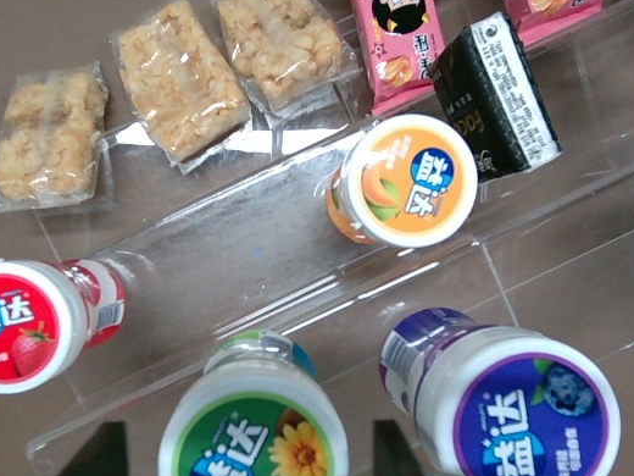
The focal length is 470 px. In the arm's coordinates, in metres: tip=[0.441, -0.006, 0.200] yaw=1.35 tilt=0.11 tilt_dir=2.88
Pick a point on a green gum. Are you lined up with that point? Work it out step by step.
Green gum: at (252, 457)
Spot straight below the gripper: (253, 429)
Offset right in the image ≈ 0.002 m
Offset up in the image ≈ 0.000 m
Image right, in the arm's axes = (cos(yaw), sin(yaw)) = (cos(1.35), sin(1.35)) = (0.219, 0.976)
Image up, in the arm's axes = (-sin(yaw), cos(yaw)) = (-0.976, 0.219)
Move = offset right · image right + offset up · image up = 0.002 · (0.219, 0.976) + 0.000 · (-0.976, 0.219) = (0.000, 0.002) m
Target = tip + move = (0.441, -0.006) + (0.000, 0.002) = (0.441, -0.004) m
Length of the move = √(0.000² + 0.002²) = 0.002 m
Lined up (within 0.02 m)? 0.002 < 0.02, so yes
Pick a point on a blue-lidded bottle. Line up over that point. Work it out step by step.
Blue-lidded bottle: at (518, 418)
Spot straight below the gripper: (253, 429)
Offset right in the image ≈ 0.077 m
Offset up in the image ≈ 0.010 m
Image right, in the arm's axes = (cos(yaw), sin(yaw)) = (cos(1.35), sin(1.35)) = (0.219, 0.976)
Image up, in the arm's axes = (-sin(yaw), cos(yaw)) = (-0.976, 0.219)
Move = offset right · image right + offset up · image up = 0.077 · (0.219, 0.976) + 0.010 · (-0.976, 0.219) = (0.007, 0.077) m
Target = tip + move = (0.441, -0.006) + (0.007, 0.077) = (0.448, 0.071) m
Length of the move = √(0.007² + 0.077²) = 0.077 m
Lined up before moving (within 0.02 m)? 0.077 ≥ 0.02, so no
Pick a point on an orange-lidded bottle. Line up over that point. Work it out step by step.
Orange-lidded bottle: at (405, 180)
Spot straight below the gripper: (253, 429)
Offset right in the image ≈ 0.061 m
Offset up in the image ≈ 0.088 m
Image right, in the arm's axes = (cos(yaw), sin(yaw)) = (cos(1.35), sin(1.35)) = (0.219, 0.976)
Image up, in the arm's axes = (-sin(yaw), cos(yaw)) = (-0.976, 0.219)
Move = offset right · image right + offset up · image up = 0.061 · (0.219, 0.976) + 0.088 · (-0.976, 0.219) = (-0.073, 0.079) m
Target = tip + move = (0.441, -0.006) + (-0.073, 0.079) = (0.368, 0.073) m
Length of the move = √((-0.073)² + 0.079²) = 0.108 m
Lined up before moving (within 0.02 m)? 0.108 ≥ 0.02, so no
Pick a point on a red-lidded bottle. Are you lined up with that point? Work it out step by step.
Red-lidded bottle: at (11, 326)
Spot straight below the gripper: (253, 429)
Offset right in the image ≈ -0.100 m
Offset up in the image ≈ 0.031 m
Image right, in the arm's axes = (cos(yaw), sin(yaw)) = (cos(1.35), sin(1.35)) = (0.219, 0.976)
Image up, in the arm's axes = (-sin(yaw), cos(yaw)) = (-0.976, 0.219)
Move = offset right · image right + offset up · image up = -0.100 · (0.219, 0.976) + 0.031 · (-0.976, 0.219) = (-0.052, -0.091) m
Target = tip + move = (0.441, -0.006) + (-0.052, -0.091) = (0.389, -0.097) m
Length of the move = √((-0.052)² + (-0.091)²) = 0.105 m
Lined up (within 0.02 m)? 0.105 ≥ 0.02, so no
